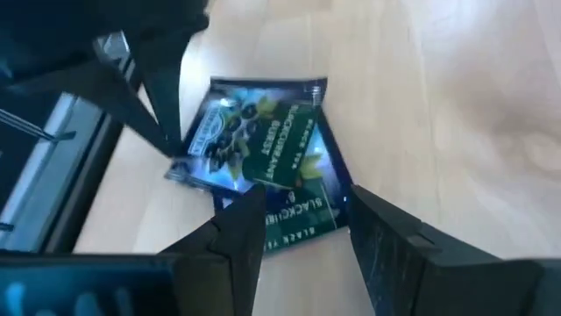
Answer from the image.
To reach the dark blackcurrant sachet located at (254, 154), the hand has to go left.
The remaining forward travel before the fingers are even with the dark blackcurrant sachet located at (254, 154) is 2.9 cm.
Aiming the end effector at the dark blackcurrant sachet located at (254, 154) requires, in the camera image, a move up.
